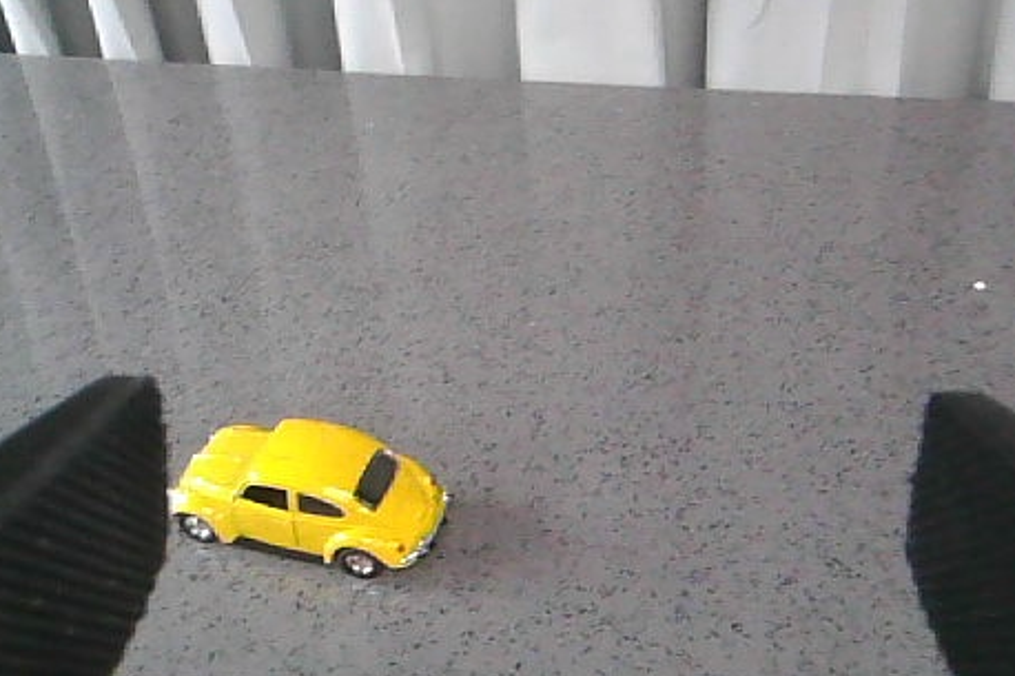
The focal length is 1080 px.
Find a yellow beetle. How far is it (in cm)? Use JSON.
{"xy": [318, 488], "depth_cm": 39.8}
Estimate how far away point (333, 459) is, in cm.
40.6
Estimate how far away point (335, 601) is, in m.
0.398
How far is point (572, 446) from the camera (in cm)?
45.4
